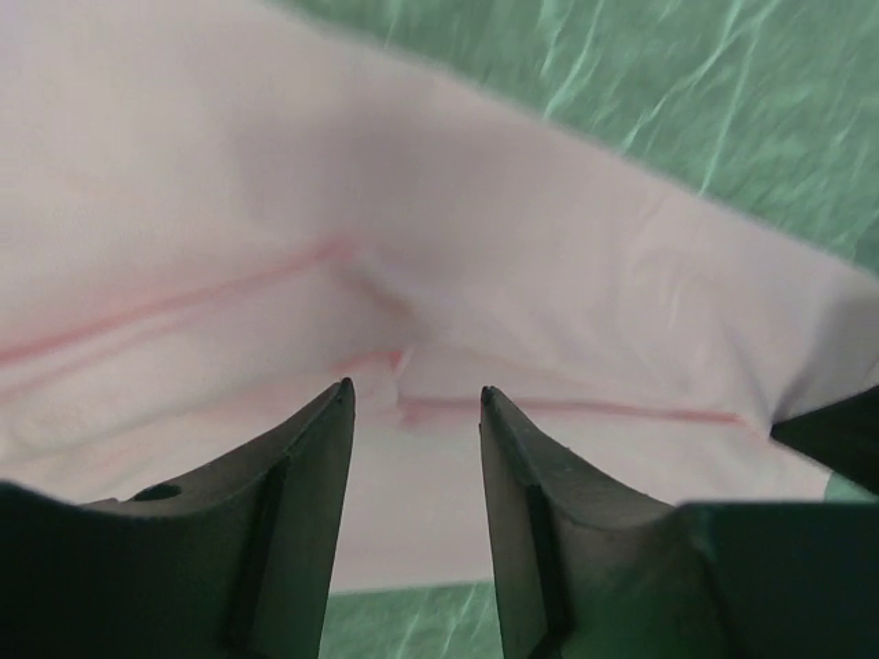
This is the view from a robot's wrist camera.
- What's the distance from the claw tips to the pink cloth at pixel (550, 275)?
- Something like 13.2 cm.
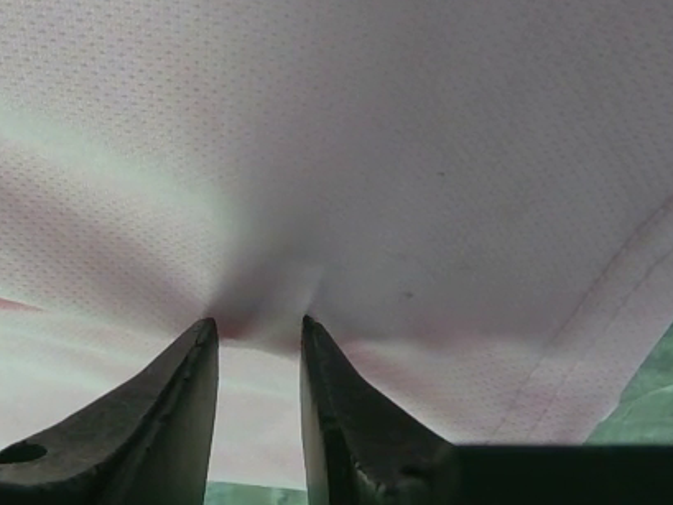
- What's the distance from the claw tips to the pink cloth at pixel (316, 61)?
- Something like 7.1 cm.
